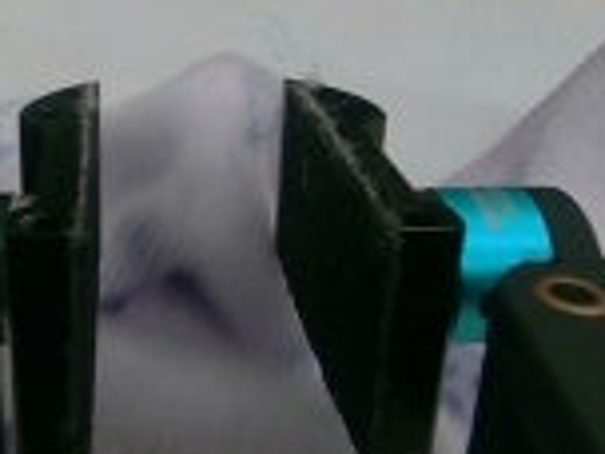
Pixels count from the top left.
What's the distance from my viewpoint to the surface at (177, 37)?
26.3 cm
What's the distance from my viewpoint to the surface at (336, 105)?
10.8 cm
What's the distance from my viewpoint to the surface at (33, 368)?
7.8 cm
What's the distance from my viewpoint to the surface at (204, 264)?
18.7 cm
